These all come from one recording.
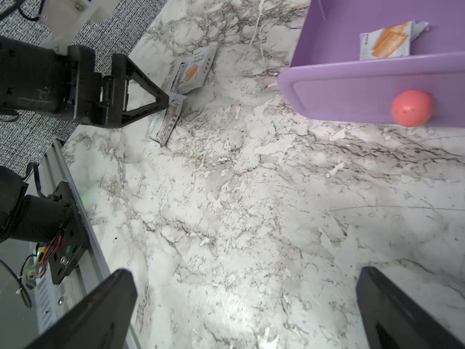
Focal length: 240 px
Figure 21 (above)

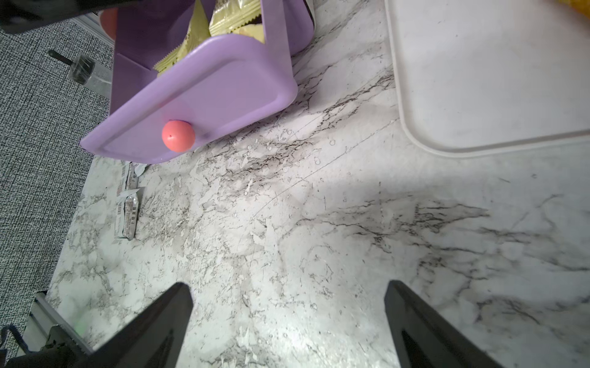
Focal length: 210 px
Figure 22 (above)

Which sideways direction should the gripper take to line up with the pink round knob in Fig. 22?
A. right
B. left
B
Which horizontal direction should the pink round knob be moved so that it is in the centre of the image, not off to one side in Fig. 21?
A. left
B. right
A
